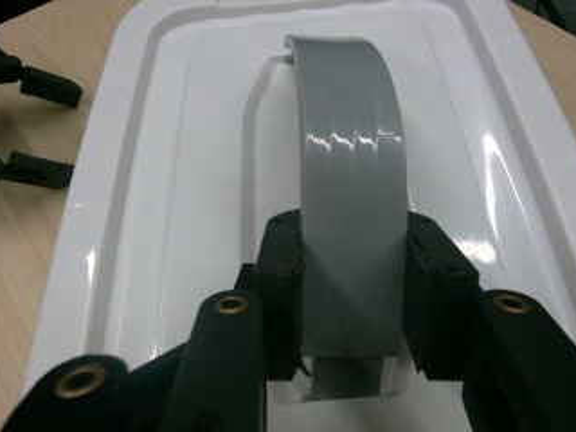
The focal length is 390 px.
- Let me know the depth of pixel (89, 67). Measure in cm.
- approx. 36.5 centimetres
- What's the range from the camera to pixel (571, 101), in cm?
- approx. 30.8 centimetres
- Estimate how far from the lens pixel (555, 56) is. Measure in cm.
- approx. 33.4 centimetres
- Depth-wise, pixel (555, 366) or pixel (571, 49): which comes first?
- pixel (555, 366)
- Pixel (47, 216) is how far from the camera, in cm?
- approx. 29.2 centimetres
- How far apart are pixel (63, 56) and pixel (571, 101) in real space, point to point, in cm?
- approx. 45.0 centimetres
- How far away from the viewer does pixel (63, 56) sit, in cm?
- approx. 37.3 centimetres
